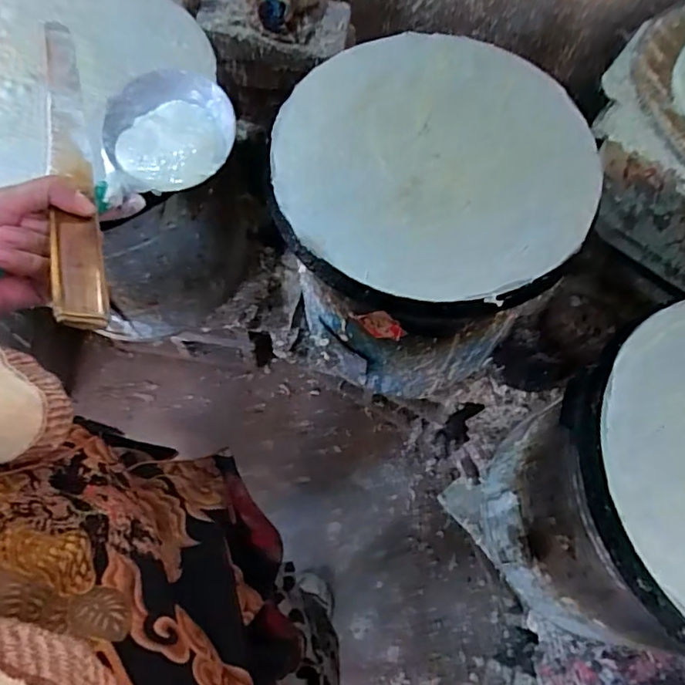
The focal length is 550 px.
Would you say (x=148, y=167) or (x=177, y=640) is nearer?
(x=177, y=640)

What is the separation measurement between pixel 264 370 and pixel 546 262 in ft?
3.14

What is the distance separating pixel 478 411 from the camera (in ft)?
3.13

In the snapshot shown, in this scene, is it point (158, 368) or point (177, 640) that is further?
point (158, 368)

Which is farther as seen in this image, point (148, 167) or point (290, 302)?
point (290, 302)

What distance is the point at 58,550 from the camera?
212 millimetres

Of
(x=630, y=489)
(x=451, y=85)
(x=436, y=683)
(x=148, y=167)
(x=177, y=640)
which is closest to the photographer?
(x=177, y=640)

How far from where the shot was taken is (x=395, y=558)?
1.25m

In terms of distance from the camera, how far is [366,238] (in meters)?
0.59

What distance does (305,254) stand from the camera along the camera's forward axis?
600 millimetres

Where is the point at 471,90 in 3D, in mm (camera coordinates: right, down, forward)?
(159, -310, 679)

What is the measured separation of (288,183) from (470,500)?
0.60 meters

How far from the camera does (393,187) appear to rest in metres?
0.61

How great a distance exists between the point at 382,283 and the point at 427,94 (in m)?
0.27

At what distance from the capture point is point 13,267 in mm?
337

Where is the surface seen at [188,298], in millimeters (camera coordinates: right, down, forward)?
(-250, -72, 895)

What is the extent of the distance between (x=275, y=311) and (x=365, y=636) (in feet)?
2.38

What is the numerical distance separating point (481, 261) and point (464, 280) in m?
0.03

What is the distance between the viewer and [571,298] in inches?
40.56

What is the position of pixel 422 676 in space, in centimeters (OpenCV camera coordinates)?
(16.7, 69.9, 115.5)

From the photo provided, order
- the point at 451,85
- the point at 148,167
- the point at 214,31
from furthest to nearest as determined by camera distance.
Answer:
the point at 214,31 > the point at 451,85 > the point at 148,167

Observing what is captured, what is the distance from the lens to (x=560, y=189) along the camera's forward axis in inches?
24.66

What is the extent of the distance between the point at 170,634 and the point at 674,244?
0.90 meters
